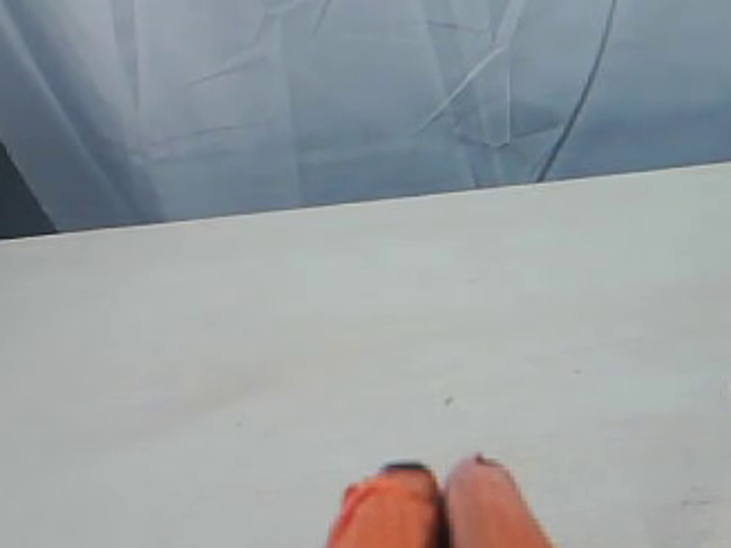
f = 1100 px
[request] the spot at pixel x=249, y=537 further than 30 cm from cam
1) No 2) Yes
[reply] 2) Yes
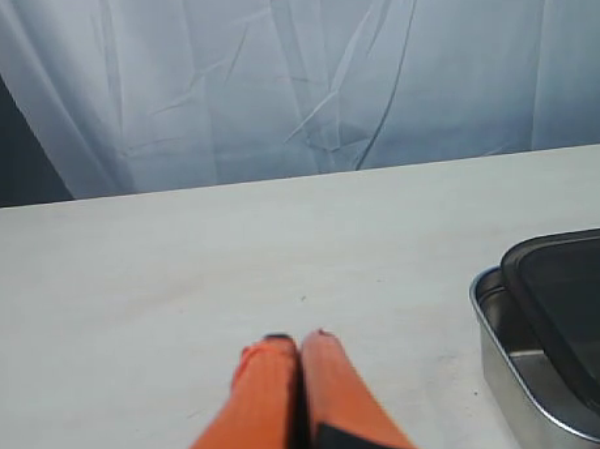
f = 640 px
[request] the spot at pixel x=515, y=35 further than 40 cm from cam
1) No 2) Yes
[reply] 2) Yes
